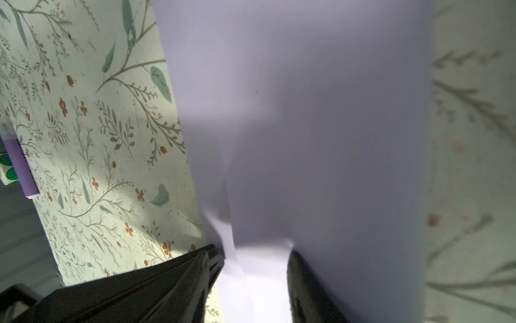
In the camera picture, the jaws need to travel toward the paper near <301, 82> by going up.
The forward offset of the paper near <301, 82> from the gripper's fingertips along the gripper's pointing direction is 0.014 meters.
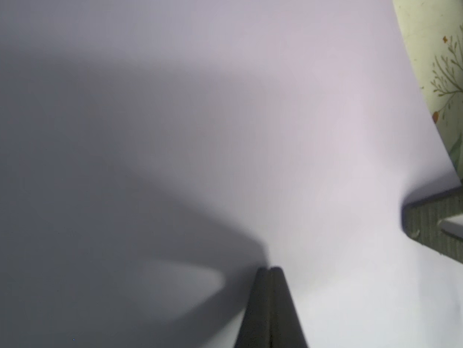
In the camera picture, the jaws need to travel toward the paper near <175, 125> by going up.
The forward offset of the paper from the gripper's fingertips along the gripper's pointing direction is 0.011 meters.
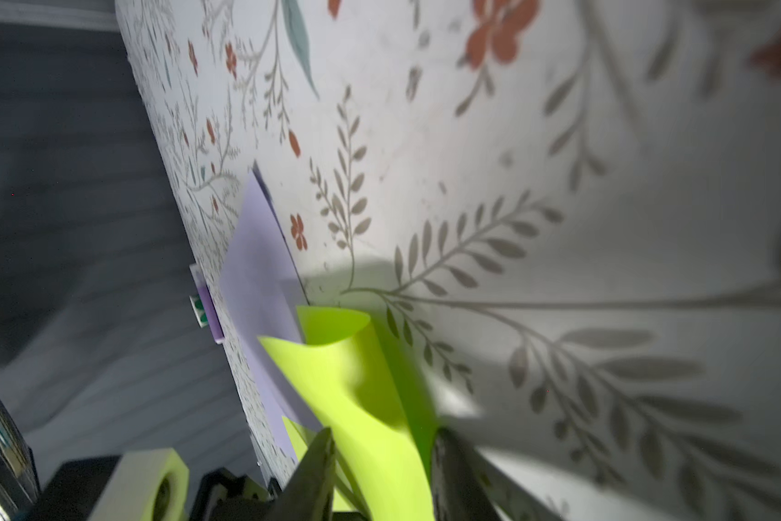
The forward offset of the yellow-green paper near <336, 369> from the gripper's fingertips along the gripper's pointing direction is 0.021 meters.
